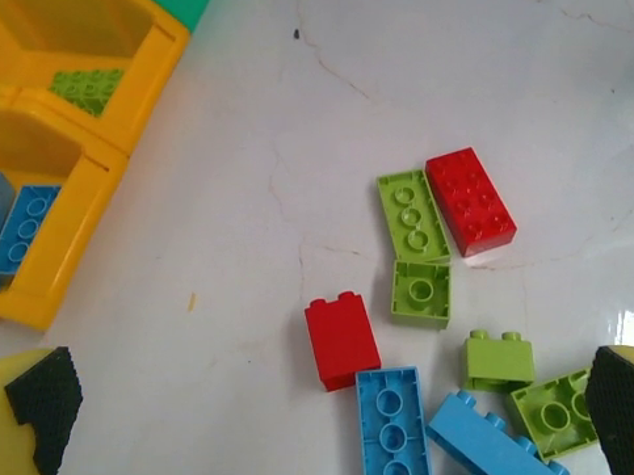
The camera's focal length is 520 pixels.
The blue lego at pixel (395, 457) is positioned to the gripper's right.
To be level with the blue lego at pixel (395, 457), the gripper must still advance 0.09 metres.
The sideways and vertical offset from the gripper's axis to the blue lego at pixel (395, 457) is 0.03 metres right and 0.15 metres down.
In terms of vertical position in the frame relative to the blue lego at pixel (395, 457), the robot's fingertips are further up.
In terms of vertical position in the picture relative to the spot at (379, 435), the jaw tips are further up.
